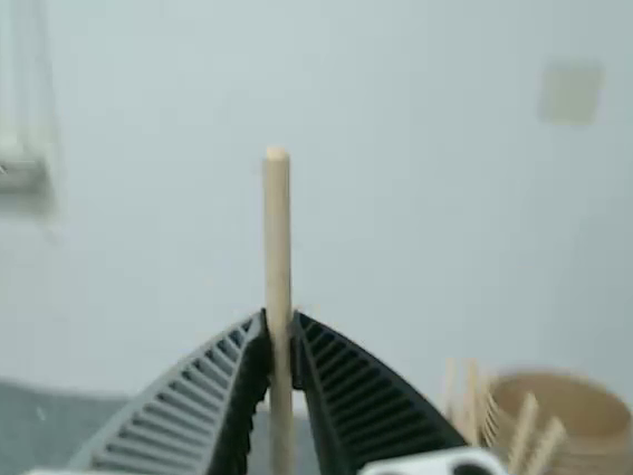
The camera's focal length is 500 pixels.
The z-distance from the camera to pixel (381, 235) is 53.5 centimetres.
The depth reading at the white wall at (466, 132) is 50.0 centimetres.
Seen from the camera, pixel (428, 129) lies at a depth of 50.3 centimetres.
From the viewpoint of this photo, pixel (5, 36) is 50.9 centimetres away.
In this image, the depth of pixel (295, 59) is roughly 49.6 centimetres.
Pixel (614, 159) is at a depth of 49.5 centimetres.
